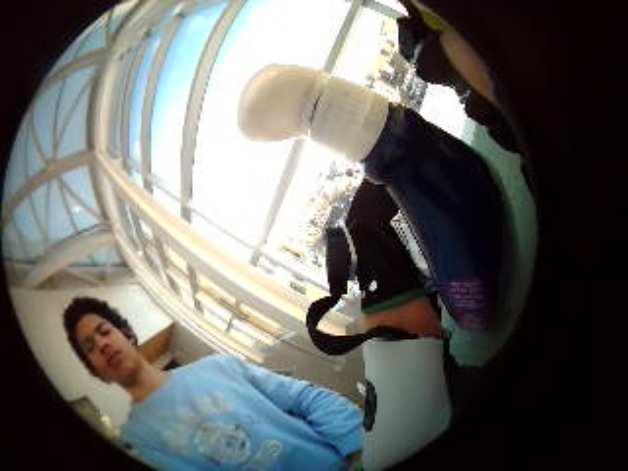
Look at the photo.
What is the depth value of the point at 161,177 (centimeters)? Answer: 206.3 centimeters
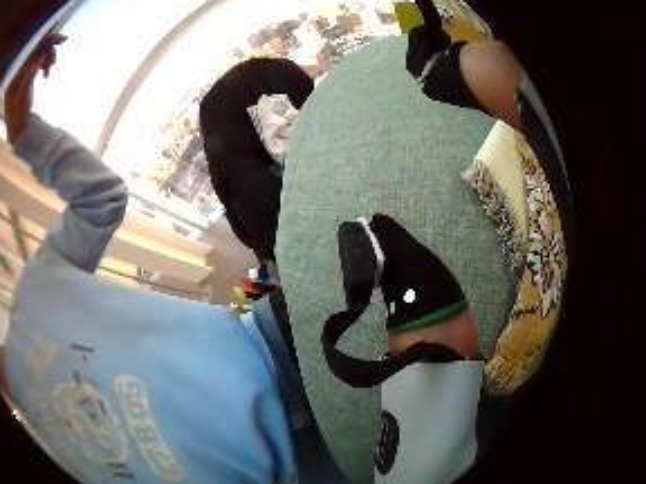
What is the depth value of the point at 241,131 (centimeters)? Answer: 42.2 centimeters
